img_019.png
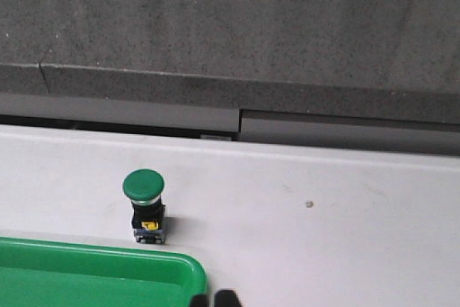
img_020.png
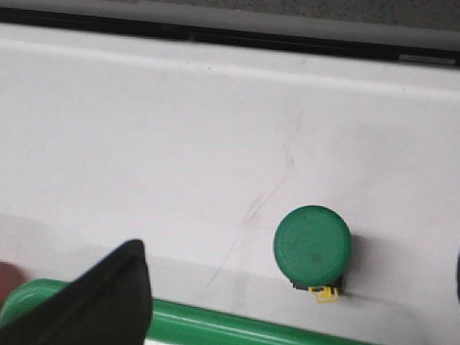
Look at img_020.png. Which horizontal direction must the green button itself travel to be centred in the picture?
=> Left.
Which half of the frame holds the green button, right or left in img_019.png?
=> Left.
